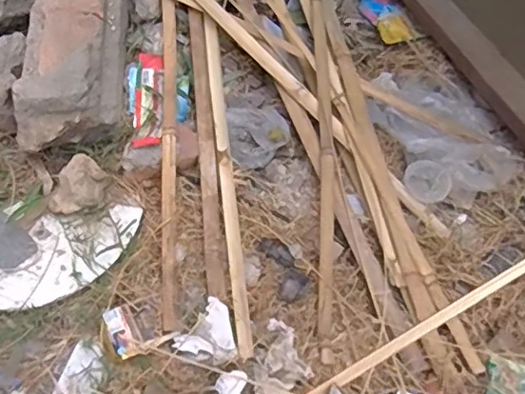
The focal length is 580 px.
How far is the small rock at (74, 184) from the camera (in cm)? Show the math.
Endpoints: (78, 153), (77, 212)
True size ≈ 9.2 cm
Size in pixels = √((78 − 77)² + (212 − 153)²) = 59 px
Distance = focal length × true size ÷ size in pixels = 580 × 9.2 ÷ 59 = 90.4 cm
